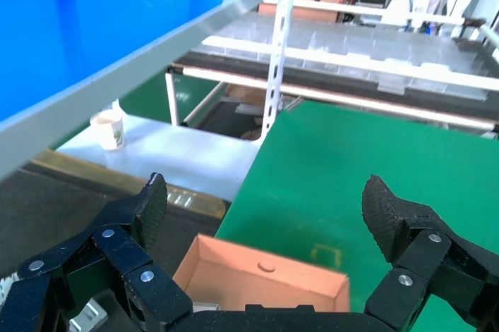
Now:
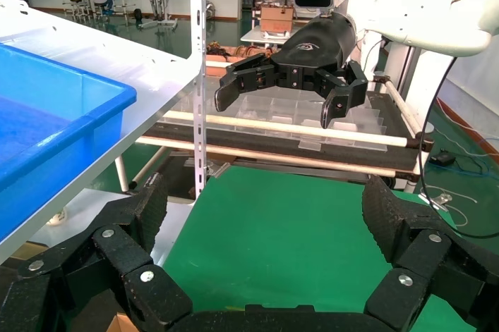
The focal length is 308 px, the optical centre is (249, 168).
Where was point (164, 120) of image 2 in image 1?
[224, 51]
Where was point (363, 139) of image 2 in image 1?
[458, 82]
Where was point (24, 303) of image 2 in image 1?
on the gripper
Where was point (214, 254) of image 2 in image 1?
[296, 187]
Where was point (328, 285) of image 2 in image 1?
hidden
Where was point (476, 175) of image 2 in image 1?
out of view
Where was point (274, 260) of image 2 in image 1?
hidden
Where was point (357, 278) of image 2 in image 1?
[472, 230]
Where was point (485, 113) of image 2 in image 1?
out of view
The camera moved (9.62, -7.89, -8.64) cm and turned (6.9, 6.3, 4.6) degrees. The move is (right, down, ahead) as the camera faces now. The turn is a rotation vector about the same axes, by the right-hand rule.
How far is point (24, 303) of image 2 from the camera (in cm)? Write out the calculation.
Same point in image 1: it moves with the camera, so can't triangulate
Estimated depth: about 7.8 cm
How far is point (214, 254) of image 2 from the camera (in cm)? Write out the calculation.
Same point in image 1: (296, 187)
Lens distortion: small
With the camera's turn undone = (296, 187) rotated by (-6.9, -6.3, -4.6) degrees = (265, 222)
Disparity in x = 265 - 214 = 51 px
Pixels from centre = 265 - 249 = 16 px
Depth = (focal length * move right - pixels from centre * move ahead) / disparity = (308 * 9.62 - 16 * (-8.64)) / 51 = (2962.96 - (-138.24)) / 51 = 3101.2 / 51 = 60.8 cm
